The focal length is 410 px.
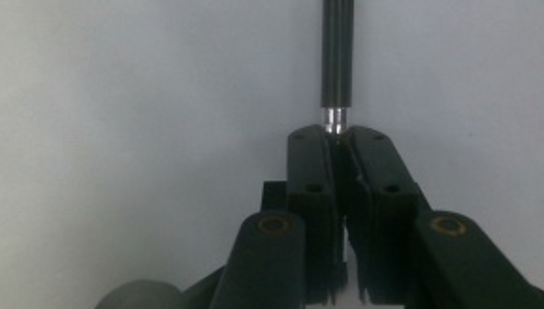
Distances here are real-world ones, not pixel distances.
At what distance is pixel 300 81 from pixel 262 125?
0.59 inches

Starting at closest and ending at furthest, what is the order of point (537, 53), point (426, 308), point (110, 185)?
point (426, 308) → point (537, 53) → point (110, 185)

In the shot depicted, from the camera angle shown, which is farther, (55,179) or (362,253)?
(55,179)

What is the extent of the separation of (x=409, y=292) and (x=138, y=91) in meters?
0.081

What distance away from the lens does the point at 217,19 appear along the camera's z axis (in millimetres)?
102

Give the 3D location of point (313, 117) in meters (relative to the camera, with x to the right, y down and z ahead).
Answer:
(0.011, -0.009, 0.102)

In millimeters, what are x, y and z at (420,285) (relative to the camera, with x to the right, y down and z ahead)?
(25, 22, 67)

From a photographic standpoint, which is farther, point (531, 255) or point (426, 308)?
point (531, 255)

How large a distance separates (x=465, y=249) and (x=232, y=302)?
0.035 meters

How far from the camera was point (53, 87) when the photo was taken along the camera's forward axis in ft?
0.367

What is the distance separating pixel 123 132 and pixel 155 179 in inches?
0.60

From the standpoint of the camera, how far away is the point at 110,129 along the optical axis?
112mm

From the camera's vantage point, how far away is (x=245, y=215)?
0.113 metres

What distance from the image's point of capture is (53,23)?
0.353ft

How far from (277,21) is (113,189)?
0.064 metres

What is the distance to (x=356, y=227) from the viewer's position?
0.079 metres

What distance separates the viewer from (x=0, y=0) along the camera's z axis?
108 millimetres

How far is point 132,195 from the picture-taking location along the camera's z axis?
11.6cm

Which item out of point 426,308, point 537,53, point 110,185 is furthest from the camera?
point 110,185

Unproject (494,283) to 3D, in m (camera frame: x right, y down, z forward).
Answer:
(0.030, 0.017, 0.053)

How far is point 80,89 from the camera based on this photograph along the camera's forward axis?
11.1 cm

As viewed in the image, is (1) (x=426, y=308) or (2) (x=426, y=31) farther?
(2) (x=426, y=31)

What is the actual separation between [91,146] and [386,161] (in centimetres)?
8.0
